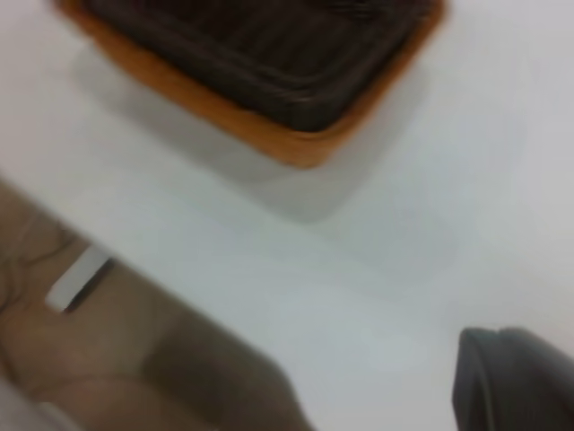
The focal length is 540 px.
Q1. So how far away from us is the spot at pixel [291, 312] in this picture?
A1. Roughly 41.7 cm.

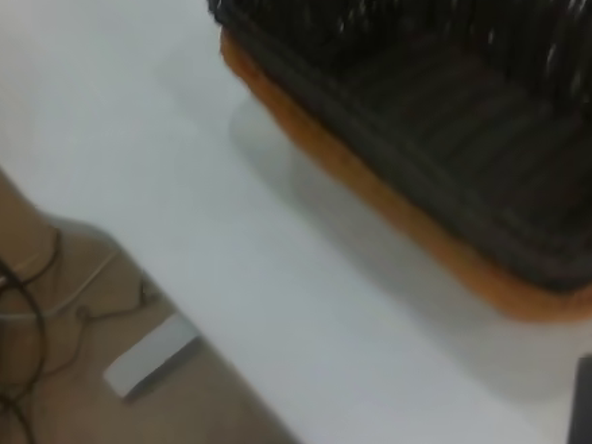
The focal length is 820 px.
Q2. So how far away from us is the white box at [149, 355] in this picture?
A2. Roughly 137.2 cm.

